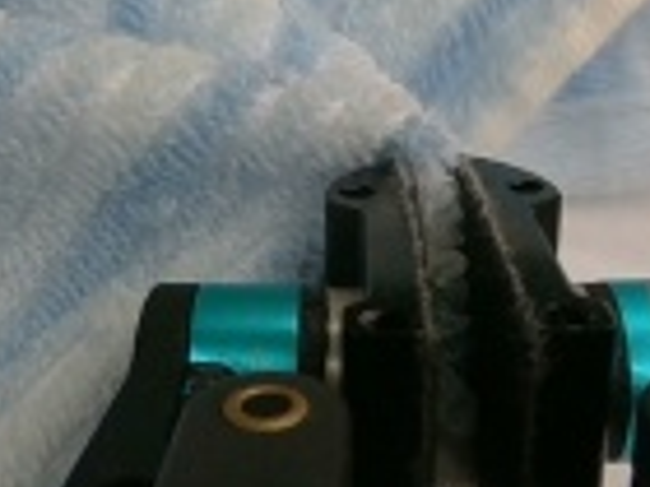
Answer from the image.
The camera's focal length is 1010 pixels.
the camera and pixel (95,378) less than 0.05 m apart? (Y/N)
N
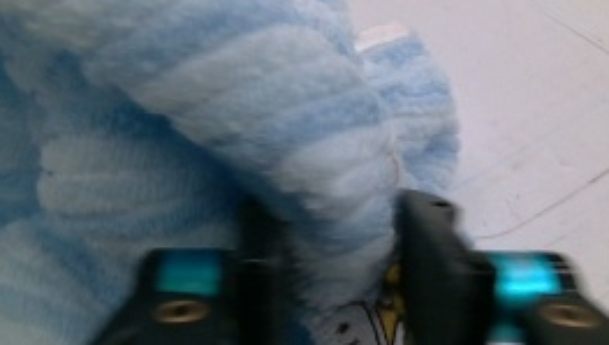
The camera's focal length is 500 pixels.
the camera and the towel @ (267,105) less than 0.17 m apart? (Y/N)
Y
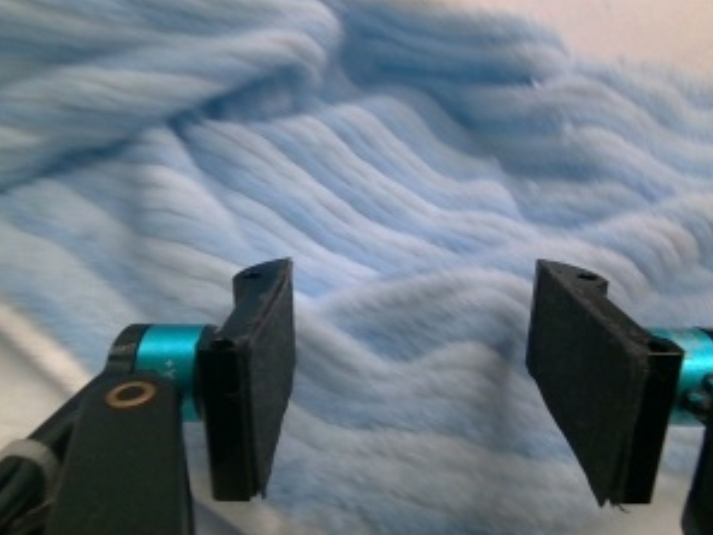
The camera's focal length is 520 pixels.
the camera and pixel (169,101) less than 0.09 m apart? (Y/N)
N
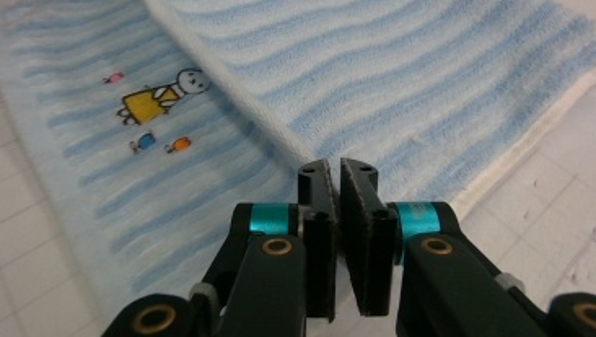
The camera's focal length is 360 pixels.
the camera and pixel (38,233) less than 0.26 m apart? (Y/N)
Y
